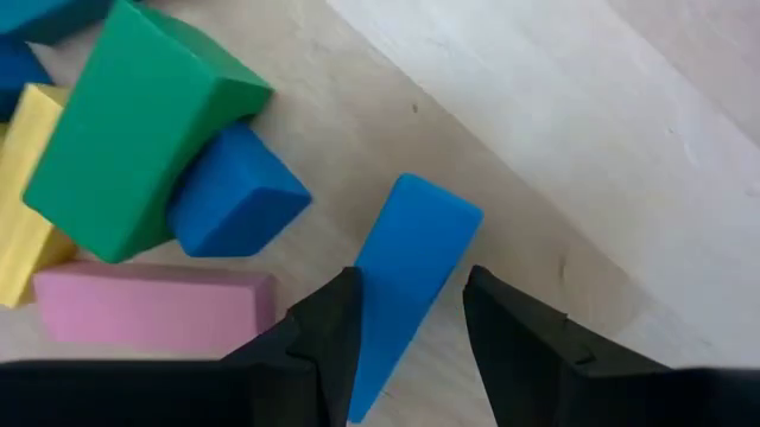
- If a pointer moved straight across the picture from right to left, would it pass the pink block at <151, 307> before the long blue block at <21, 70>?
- Yes.
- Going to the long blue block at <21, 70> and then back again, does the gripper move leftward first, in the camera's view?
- Yes.
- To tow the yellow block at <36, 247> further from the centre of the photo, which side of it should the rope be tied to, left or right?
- Left.
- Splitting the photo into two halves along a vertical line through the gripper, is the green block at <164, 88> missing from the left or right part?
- Right.
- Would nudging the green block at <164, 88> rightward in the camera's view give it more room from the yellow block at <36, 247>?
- Yes.
